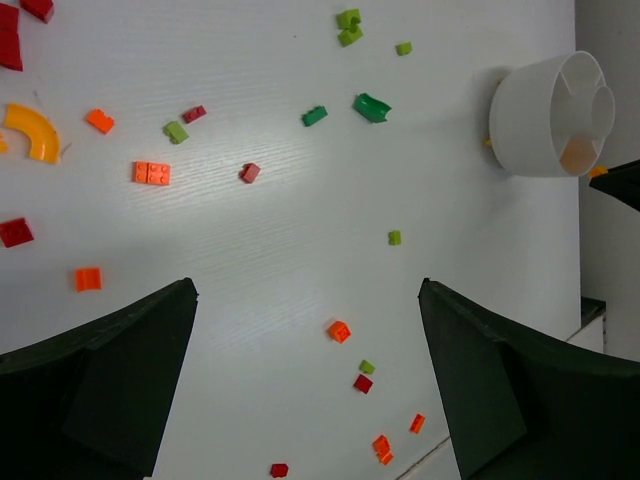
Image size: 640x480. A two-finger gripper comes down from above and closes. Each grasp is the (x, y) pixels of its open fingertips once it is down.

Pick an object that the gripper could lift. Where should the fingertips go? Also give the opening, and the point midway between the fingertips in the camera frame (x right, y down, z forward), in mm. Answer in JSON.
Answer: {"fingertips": [[151, 149], [152, 198]], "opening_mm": 38, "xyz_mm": [-134, -52, 304]}

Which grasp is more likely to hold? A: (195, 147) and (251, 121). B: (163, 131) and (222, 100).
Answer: B

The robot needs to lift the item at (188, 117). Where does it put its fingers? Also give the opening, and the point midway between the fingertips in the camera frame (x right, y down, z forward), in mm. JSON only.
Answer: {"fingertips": [[181, 97], [204, 130]], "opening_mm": 30, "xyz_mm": [-106, -102, 316]}

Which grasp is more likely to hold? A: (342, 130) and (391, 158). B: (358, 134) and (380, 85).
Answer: B

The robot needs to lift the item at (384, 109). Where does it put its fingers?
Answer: [[361, 124], [374, 92]]

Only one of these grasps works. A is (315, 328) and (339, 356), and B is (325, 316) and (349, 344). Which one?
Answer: B

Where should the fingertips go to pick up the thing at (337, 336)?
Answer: [[325, 345], [348, 317]]

